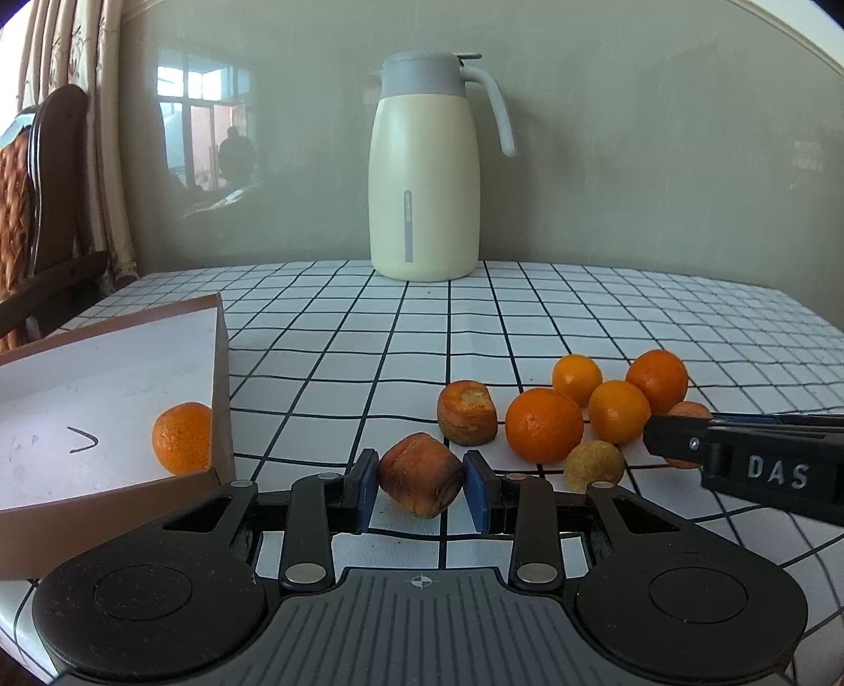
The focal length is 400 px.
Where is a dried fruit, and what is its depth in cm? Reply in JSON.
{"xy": [466, 411], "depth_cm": 19.6}
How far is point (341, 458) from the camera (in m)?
0.19
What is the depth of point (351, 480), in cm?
10.7
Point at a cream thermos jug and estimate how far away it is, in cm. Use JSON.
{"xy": [425, 174], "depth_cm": 38.4}
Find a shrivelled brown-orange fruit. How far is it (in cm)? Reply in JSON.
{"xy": [421, 480], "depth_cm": 13.2}
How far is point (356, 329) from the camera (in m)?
0.33
